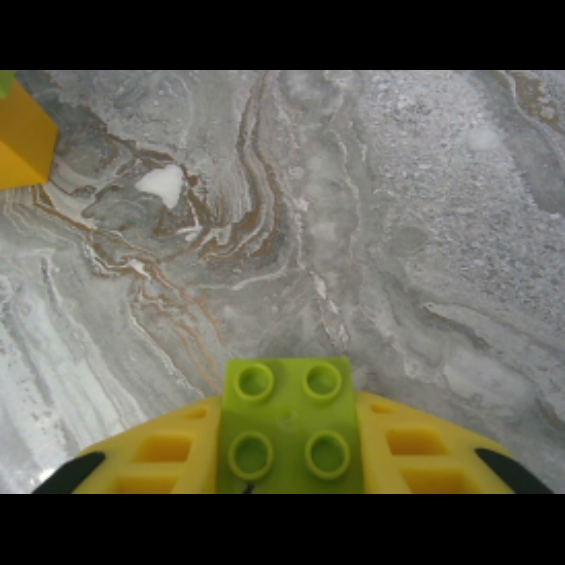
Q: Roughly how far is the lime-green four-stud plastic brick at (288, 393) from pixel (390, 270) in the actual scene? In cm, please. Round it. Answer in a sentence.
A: The actual distance between the lime-green four-stud plastic brick at (288, 393) and pixel (390, 270) is close to 6 cm.
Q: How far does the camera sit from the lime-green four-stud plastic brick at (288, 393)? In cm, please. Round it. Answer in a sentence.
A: In this image, the depth of the lime-green four-stud plastic brick at (288, 393) is roughly 8 cm.
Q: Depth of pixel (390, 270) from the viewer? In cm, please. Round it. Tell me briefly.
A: The distance from the camera to pixel (390, 270) is 12 cm.
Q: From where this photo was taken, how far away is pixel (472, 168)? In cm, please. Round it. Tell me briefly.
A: Pixel (472, 168) sits 13 cm from the camera.
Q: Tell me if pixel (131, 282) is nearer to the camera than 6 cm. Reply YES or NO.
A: NO.
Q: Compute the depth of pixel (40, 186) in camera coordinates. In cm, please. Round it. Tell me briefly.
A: Pixel (40, 186) has a depth from the camera of 15 cm.
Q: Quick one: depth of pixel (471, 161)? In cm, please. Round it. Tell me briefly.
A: Looking through the camera, pixel (471, 161) is about 13 cm away.
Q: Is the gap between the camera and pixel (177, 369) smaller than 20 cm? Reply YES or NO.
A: YES.
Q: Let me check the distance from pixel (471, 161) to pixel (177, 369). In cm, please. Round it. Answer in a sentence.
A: In the real scene, pixel (471, 161) and pixel (177, 369) are separated by 13 cm, point to point.
